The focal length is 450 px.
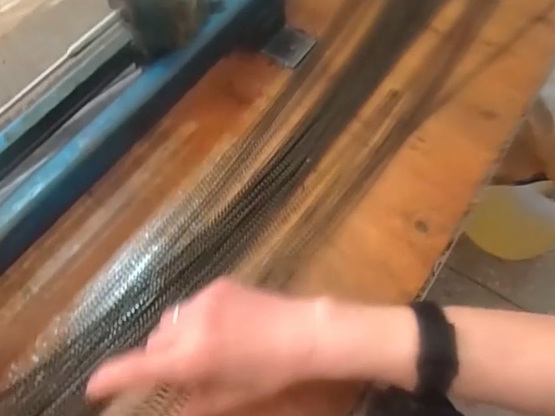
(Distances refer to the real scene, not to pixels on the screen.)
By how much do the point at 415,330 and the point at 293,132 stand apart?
0.25 metres

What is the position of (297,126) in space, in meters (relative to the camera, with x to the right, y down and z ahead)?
(0.021, -0.088, 0.486)

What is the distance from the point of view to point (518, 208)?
1.10m

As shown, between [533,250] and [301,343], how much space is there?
39.27 inches

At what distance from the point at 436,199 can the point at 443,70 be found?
168 millimetres

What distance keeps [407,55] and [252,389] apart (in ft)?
1.32

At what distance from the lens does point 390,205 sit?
438mm

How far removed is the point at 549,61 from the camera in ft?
1.66

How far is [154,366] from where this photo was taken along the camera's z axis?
0.947 ft

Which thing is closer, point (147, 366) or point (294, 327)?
point (147, 366)

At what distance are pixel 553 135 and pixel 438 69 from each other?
0.37 m

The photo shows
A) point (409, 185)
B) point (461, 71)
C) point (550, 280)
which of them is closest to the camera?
point (409, 185)

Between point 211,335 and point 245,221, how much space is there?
15.8 centimetres

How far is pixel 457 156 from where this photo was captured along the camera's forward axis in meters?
0.45

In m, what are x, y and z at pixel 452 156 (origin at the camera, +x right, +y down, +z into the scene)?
(0.177, -0.052, 0.453)

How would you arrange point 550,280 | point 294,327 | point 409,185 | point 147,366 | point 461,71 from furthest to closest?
1. point 550,280
2. point 461,71
3. point 409,185
4. point 294,327
5. point 147,366

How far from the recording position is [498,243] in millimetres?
1129

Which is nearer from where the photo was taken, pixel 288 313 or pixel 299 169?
pixel 288 313

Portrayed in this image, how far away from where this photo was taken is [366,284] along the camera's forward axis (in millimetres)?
413

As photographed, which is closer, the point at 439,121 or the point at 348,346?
the point at 348,346

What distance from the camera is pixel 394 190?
443mm

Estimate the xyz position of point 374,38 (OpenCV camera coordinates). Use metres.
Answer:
(0.114, -0.201, 0.527)

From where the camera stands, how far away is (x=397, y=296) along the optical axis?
405 mm
